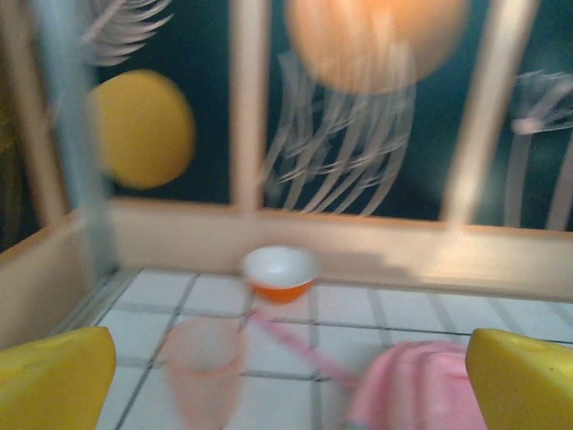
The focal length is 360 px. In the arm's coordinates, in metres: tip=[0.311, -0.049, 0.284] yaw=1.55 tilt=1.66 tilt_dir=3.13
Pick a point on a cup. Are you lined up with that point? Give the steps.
Cup: at (216, 338)
Where the gripper would land if lowered straight down: below the image
Offset right in the image: about -0.060 m
Offset up in the image: about 0.208 m
Image right, in the arm's axes = (cos(yaw), sin(yaw)) = (cos(1.55), sin(1.55)) = (0.021, 1.000)
Image up, in the arm's axes = (-sin(yaw), cos(yaw)) = (-1.000, 0.021)
Move = offset right * image right + offset up * image up = -0.060 * (0.021, 1.000) + 0.208 * (-1.000, 0.021) = (-0.209, -0.056) m
Target = tip + move = (0.311, -0.049) + (-0.209, -0.056) = (0.102, -0.105) m
Distance to move = sqrt((-0.209)^2 + (-0.056)^2) = 0.216 m
Lined up (within 0.02 m)? 0.216 >= 0.02, so no
